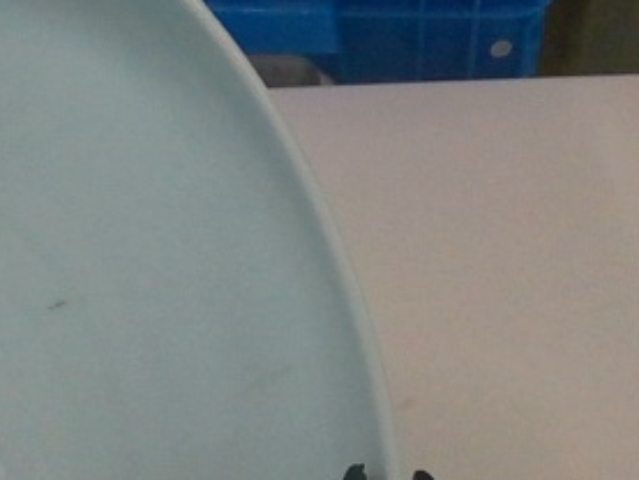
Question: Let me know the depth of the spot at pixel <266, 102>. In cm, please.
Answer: Close to 9.7 cm.

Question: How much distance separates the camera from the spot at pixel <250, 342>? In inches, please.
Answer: Approximately 4.3 in.

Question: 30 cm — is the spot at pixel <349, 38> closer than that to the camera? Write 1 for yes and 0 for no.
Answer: 0

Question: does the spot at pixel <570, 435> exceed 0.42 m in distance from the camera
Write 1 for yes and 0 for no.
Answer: 0

